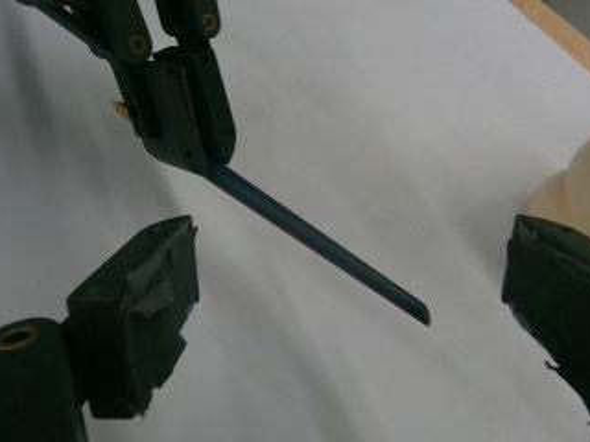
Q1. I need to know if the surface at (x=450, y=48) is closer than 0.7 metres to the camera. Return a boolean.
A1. true

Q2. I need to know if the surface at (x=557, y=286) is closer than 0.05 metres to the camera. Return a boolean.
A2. false

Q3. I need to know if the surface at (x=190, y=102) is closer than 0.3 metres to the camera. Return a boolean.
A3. true

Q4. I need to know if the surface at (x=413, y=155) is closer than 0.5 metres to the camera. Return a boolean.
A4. true

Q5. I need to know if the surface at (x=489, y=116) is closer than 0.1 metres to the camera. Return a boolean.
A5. false

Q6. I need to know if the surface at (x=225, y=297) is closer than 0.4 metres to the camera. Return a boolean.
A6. true

